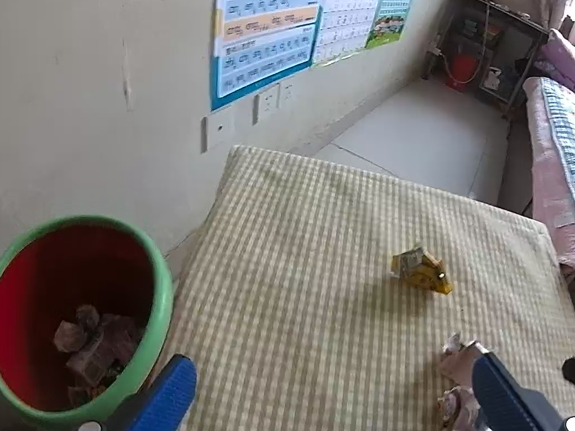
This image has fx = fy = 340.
### I want a half-size crop that excludes the yellow wrapper. Which half do I discard, right or left?
Right

### If the photo were rotated a quarter turn clockwise, would the yellow wrapper end up nearer the bottom or top?
Bottom

